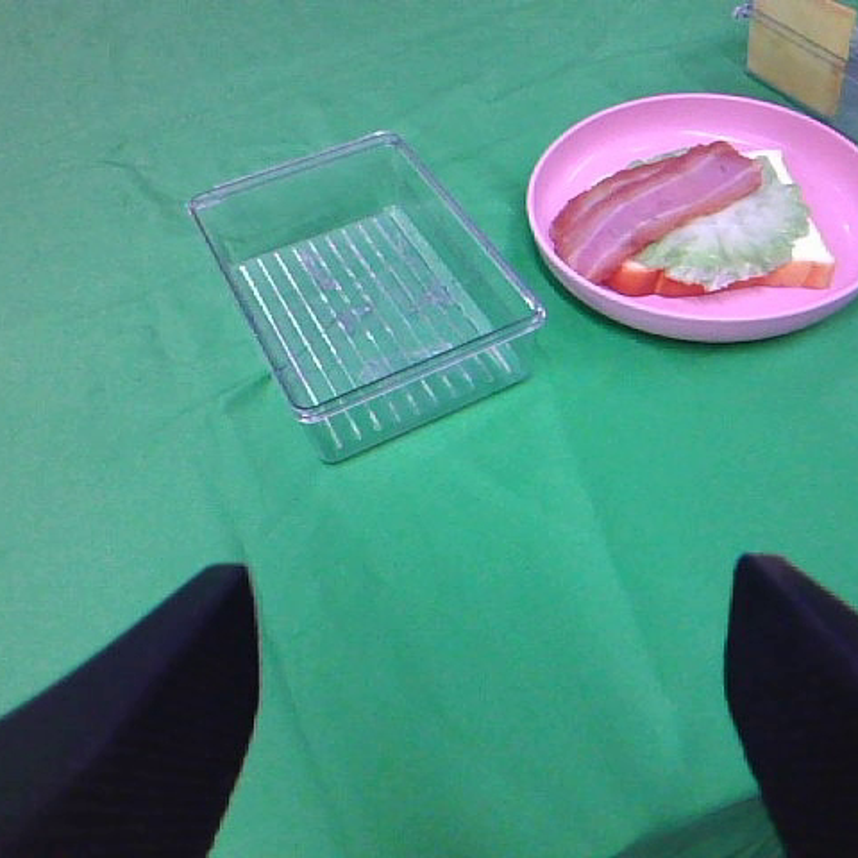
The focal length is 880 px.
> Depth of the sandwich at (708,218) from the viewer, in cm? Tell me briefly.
Relative to the camera, the sandwich at (708,218) sits at a depth of 50.8 cm.
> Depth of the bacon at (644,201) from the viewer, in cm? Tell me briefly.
Relative to the camera, the bacon at (644,201) sits at a depth of 51.1 cm.
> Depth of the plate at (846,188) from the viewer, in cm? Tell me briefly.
Relative to the camera, the plate at (846,188) sits at a depth of 53.7 cm.
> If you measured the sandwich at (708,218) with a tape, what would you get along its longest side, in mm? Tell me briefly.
Taking its longest dimension, the sandwich at (708,218) measures about 148 mm.
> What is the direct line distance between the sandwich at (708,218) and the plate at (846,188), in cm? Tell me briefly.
Straight-line distance, the sandwich at (708,218) to the plate at (846,188): 9.7 cm.
